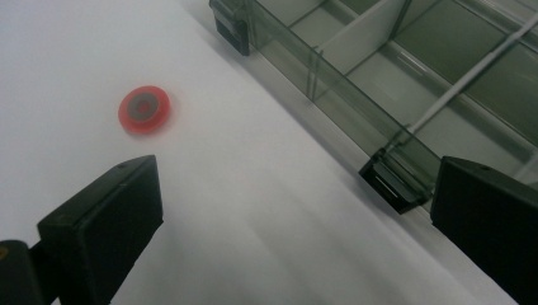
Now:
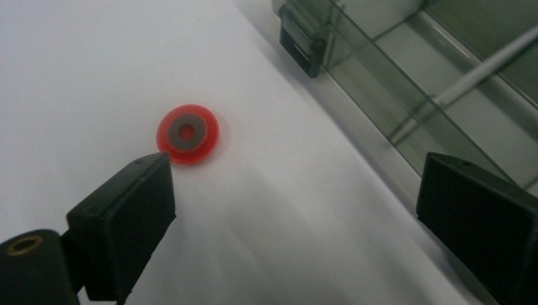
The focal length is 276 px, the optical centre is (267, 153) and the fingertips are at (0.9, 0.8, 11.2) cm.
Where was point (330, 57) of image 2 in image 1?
[256, 37]
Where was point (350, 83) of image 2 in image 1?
[277, 57]
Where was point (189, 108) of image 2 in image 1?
[145, 89]
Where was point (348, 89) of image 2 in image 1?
[275, 62]
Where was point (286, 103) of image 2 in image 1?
[225, 78]
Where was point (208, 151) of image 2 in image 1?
[161, 121]
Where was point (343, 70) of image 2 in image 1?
[271, 49]
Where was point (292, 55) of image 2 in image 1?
[228, 40]
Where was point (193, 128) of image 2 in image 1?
[148, 103]
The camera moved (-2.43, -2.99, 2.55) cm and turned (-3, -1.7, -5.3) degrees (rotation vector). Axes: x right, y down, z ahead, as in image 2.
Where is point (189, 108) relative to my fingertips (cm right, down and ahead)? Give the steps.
In image 1: (145, 89)
Lens distortion: small
Corrected for the turn = (145, 89) rotated by (3, 1.7, 5.3) degrees = (160, 64)
Disparity in y = 64 - 108 = -44 px
Pixels from centre = 64 - 153 = -89 px
Depth = (focal length · move down - pixels from centre · move ahead) / disparity = (276 · (-2.99) - (-89) · 2.55) / (-44) = (-825.24 - (-226.95)) / (-44) = -598.29 / (-44) = 13.6 cm
Right of the camera = (x - centre x) · depth / focal length = (189 - 267) · 13.6 / 276 = -3.8 cm
Down from the camera = (y - centre y) · depth / focal length = (108 - 153) · 13.6 / 276 = -2.2 cm
Offset = (right, down, depth) - fingertips = (-3.8, -2.2, 13.6) - (0.9, 0.8, 11.2) = (-4.7, -3.0, 2.4) cm
Between the fingers? no
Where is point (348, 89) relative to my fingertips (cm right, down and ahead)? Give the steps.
In image 1: (275, 62)
Lens distortion: small
Corrected for the turn = (275, 62) rotated by (3, 1.7, 5.3) degrees = (293, 47)
Disparity in x = 293 - 348 = -55 px
Pixels from centre = 293 - 267 = 26 px
Depth = (focal length · move right - pixels from centre · move ahead) / disparity = (276 · (-2.43) - 26 · 2.55) / (-55) = (-670.68 - 66.3) / (-55) = -736.98 / (-55) = 13.4 cm
Right of the camera = (x - centre x) · depth / focal length = (348 - 267) · 13.4 / 276 = 3.9 cm
Down from the camera = (y - centre y) · depth / focal length = (89 - 153) · 13.4 / 276 = -3.1 cm
Offset = (right, down, depth) - fingertips = (3.9, -3.1, 13.4) - (0.9, 0.8, 11.2) = (3.0, -3.9, 2.2) cm
Between the fingers? no
